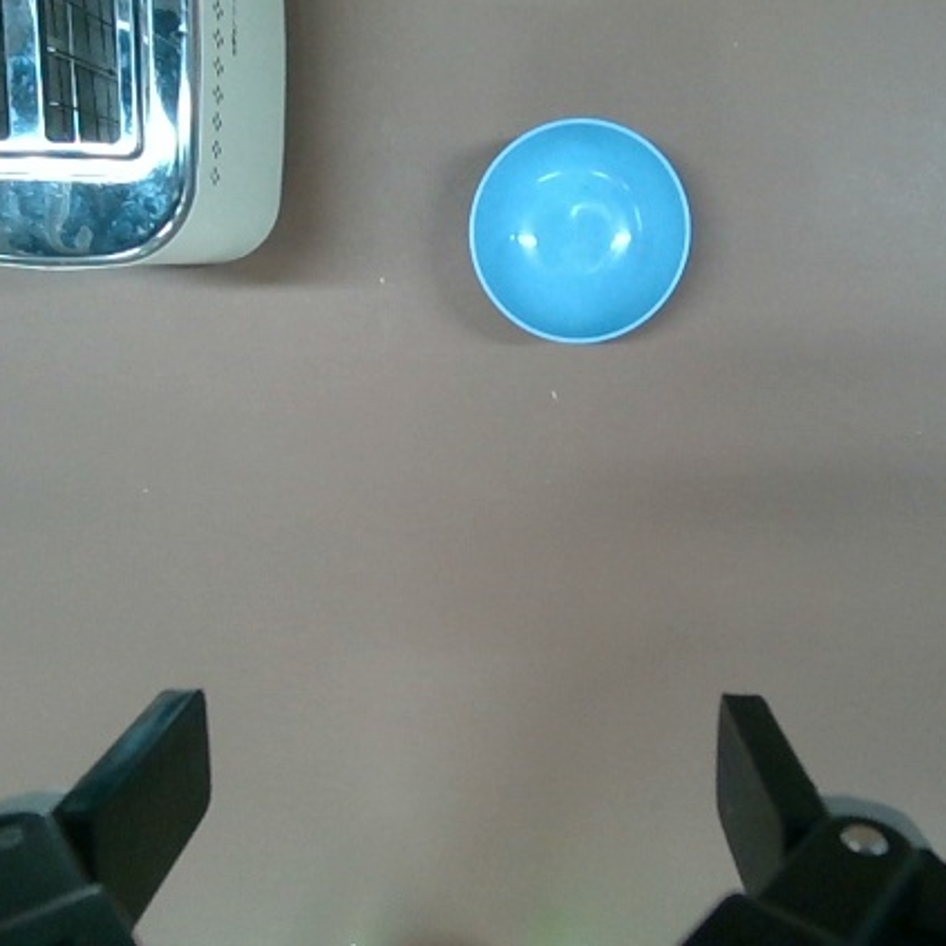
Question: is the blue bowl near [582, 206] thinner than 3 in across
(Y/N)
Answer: N

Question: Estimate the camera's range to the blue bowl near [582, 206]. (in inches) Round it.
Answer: 22 in

